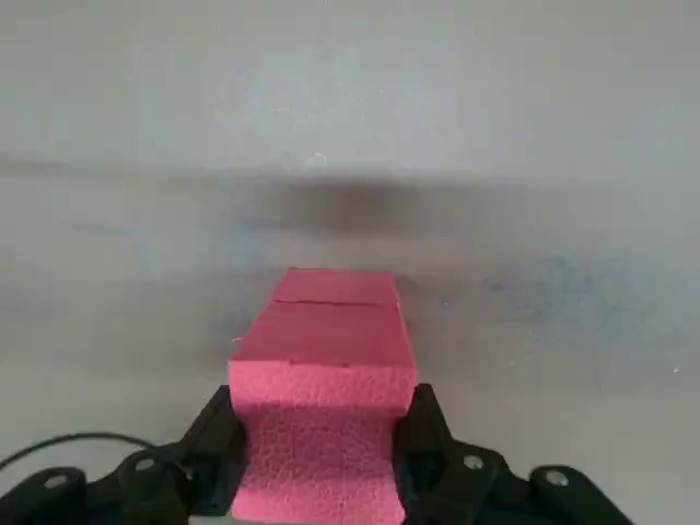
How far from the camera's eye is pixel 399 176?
9.33 inches

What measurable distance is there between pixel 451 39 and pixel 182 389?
0.260 metres

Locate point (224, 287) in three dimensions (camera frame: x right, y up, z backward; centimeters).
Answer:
(-7.7, -1.2, -25.3)

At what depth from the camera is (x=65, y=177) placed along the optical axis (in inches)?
9.40

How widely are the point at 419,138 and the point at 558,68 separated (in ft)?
0.266

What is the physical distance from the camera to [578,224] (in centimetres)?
24.3

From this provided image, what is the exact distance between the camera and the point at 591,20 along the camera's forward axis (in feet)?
0.713

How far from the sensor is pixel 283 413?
124mm

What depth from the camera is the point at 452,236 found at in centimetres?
24.5

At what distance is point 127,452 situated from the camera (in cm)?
28.1

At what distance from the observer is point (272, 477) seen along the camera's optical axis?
0.424 ft

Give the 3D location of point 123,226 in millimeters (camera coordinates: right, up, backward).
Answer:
(-134, 23, -245)

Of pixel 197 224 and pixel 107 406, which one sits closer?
pixel 197 224

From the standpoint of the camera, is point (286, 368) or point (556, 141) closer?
point (286, 368)

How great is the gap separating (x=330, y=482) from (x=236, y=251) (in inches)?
6.05

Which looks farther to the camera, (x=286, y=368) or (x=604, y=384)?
(x=604, y=384)

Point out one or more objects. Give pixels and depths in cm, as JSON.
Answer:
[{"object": "red block", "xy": [324, 416], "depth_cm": 12.4}]

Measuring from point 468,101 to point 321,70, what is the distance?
0.265 feet
